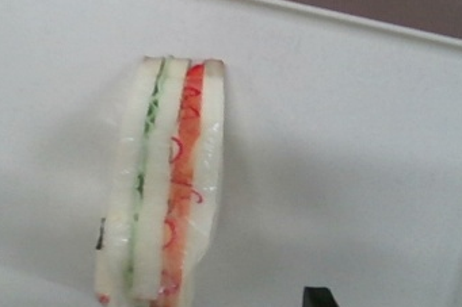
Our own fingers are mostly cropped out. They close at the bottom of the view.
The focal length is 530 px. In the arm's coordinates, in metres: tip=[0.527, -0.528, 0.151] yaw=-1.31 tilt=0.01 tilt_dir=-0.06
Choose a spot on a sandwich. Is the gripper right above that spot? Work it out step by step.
Sandwich: at (163, 187)
Where the gripper would land: (160, 225)
Gap right in the image ≈ 0.001 m
Gap up in the image ≈ 0.015 m
Image right, in the arm's axes = (cos(yaw), sin(yaw)) = (cos(-1.31), sin(-1.31)) = (0.258, -0.966)
Image up, in the arm's axes = (-sin(yaw), cos(yaw)) = (0.966, 0.258)
Move = gap right × image right + gap up × image up = 0.001 × (0.258, -0.966) + 0.015 × (0.966, 0.258) = (0.015, 0.003) m
Goal = tip + move = (0.527, -0.528) + (0.015, 0.003) = (0.542, -0.525) m
Distance to move = √(0.015² + 0.003²) = 0.015 m
Lined up (within 0.02 m)? 0.015 < 0.02, so yes
